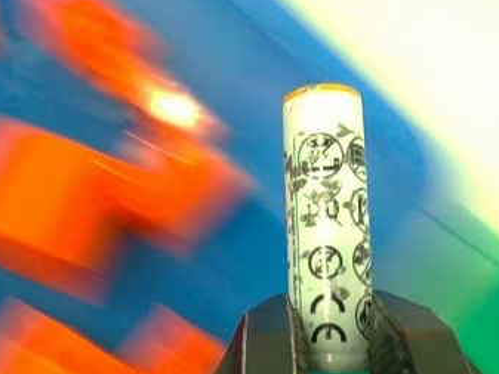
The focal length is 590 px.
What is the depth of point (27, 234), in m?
0.139
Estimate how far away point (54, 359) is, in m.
0.146
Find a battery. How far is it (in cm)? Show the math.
Position in the image: (323, 226)
Edges: (323, 84), (333, 372)
Span in the image = √((333 - 323)² + (372 - 84)²) = 288 px
Actual span ≈ 4.9 cm
Distance = focal length · actual span / span in the image = 590 · 4.9 / 288 = 10.0 cm
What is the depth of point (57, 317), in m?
0.151
